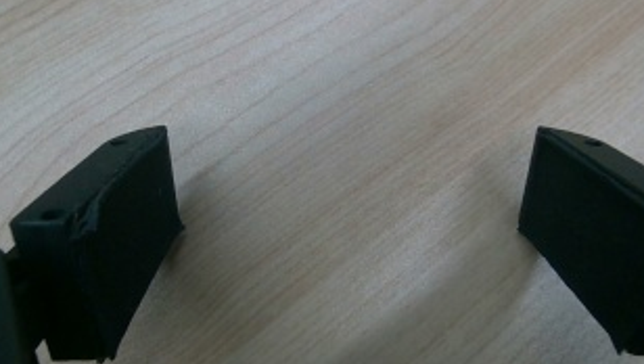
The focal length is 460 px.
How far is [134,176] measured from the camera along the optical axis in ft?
0.25

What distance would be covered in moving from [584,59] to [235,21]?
8.9 centimetres

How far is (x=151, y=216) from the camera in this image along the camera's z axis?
0.08 metres

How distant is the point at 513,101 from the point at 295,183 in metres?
0.06

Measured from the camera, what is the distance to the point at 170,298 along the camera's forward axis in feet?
0.32

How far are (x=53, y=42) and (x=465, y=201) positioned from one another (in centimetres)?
10.8

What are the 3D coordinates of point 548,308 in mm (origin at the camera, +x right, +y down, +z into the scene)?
(50, 28, 99)

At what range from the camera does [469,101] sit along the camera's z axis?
110 millimetres

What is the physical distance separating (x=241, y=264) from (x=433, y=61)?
0.07m

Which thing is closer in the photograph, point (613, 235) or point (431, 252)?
point (613, 235)

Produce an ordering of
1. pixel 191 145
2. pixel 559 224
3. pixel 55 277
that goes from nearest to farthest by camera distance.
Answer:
1. pixel 55 277
2. pixel 559 224
3. pixel 191 145

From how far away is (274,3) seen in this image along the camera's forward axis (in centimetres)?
11.6

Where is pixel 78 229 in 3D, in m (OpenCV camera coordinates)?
(-0.033, 0.006, 0.062)

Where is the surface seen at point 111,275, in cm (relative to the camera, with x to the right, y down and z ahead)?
(-3.2, 1.4, 6.9)

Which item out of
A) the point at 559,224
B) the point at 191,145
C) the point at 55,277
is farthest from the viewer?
the point at 191,145

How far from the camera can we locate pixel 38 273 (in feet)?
0.20

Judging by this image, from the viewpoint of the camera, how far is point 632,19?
11.6 centimetres

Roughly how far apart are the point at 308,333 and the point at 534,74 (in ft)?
0.27

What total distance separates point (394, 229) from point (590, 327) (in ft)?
0.15

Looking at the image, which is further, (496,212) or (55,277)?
(496,212)

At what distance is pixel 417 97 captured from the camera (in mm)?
110

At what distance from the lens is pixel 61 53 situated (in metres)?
0.11

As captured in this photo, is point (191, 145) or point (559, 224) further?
point (191, 145)
